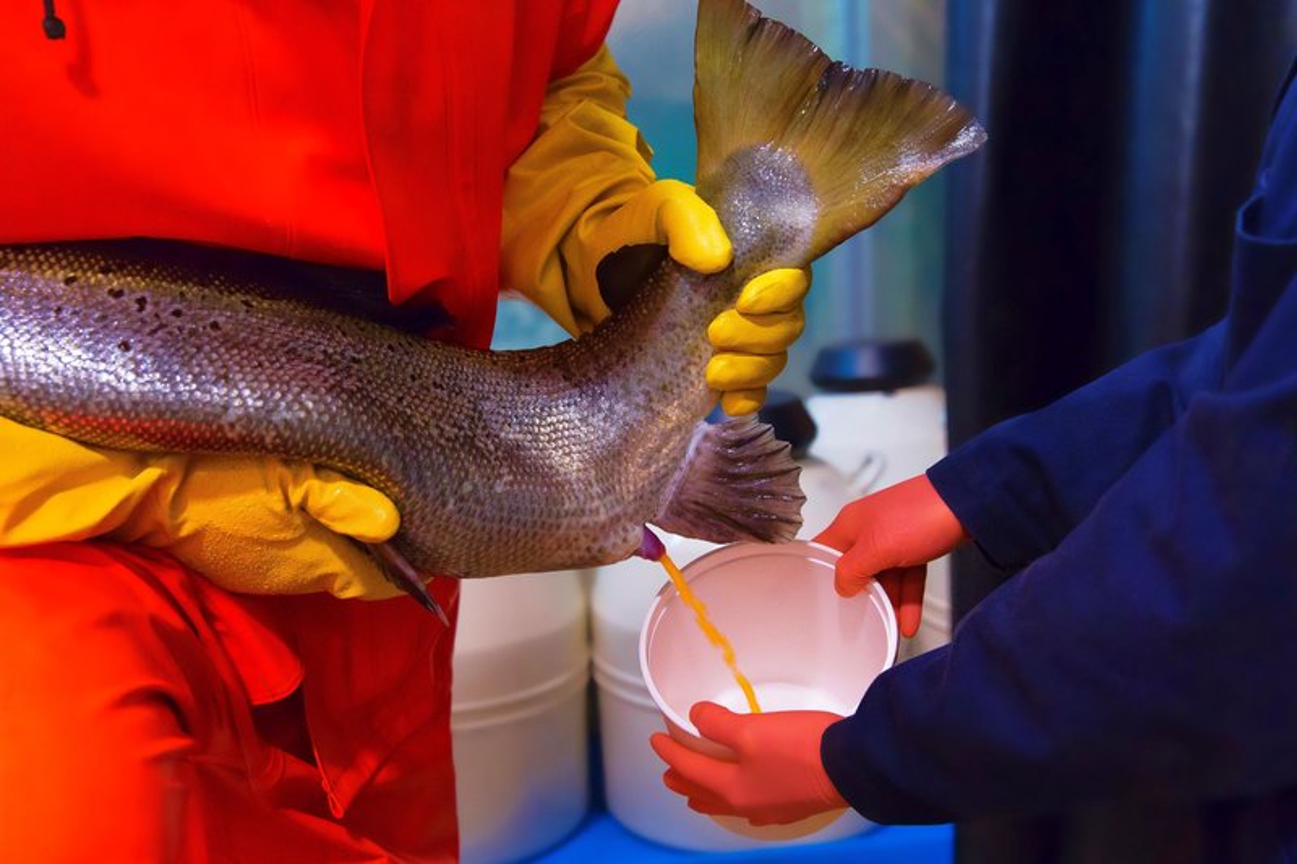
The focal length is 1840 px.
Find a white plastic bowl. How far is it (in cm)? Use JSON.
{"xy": [766, 645], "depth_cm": 153.0}
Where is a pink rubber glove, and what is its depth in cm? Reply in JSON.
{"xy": [754, 767], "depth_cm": 130.6}
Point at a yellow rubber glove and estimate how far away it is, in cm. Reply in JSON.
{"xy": [631, 209], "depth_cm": 143.5}
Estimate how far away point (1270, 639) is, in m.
1.113
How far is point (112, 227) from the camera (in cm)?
127.2
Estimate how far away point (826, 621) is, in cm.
150.6
